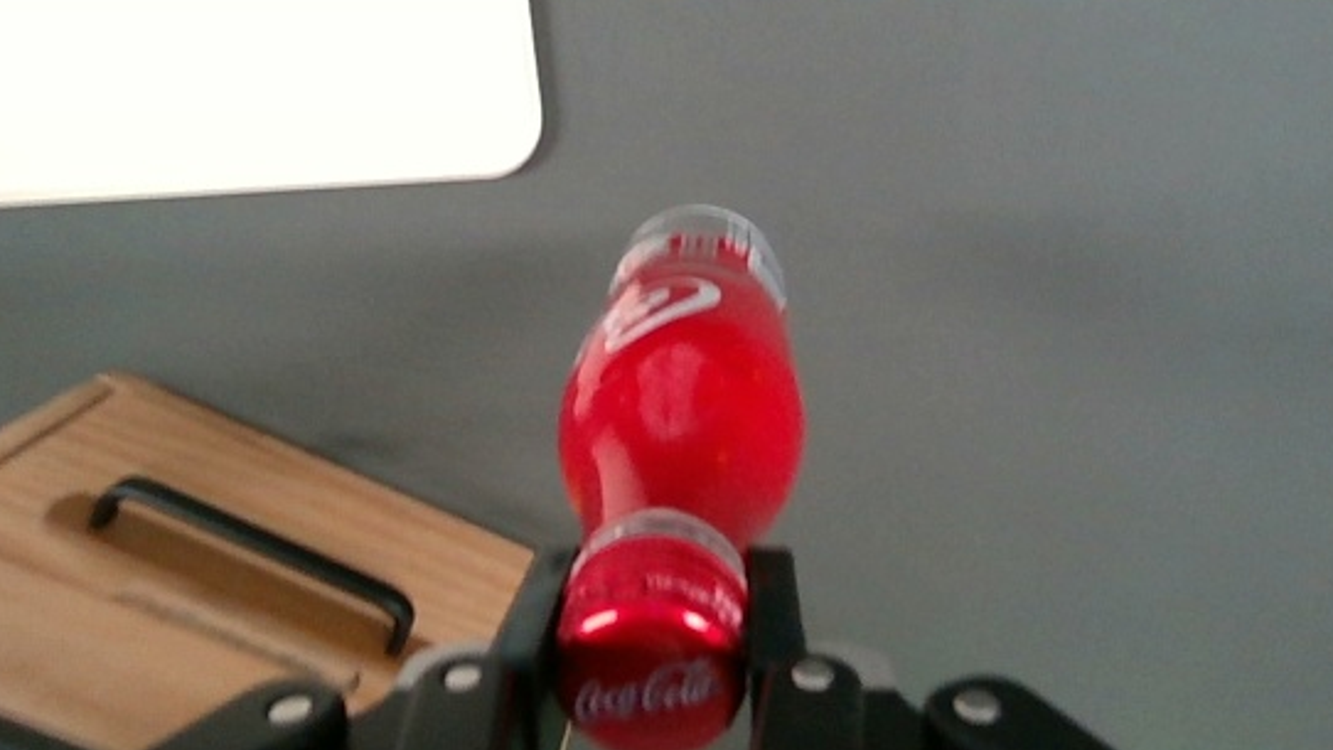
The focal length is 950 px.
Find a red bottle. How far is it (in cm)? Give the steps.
Pixel: (680, 431)
Edge pixels: (566, 481), (793, 481)
Apparent size = 793 - 566 = 227 px
Physical size ≈ 4.4 cm
Distance = focal length · physical size / apparent size = 950 · 4.4 / 227 = 18.4 cm
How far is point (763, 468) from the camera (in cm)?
17.5
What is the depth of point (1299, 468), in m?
0.582
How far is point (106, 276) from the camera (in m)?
0.563
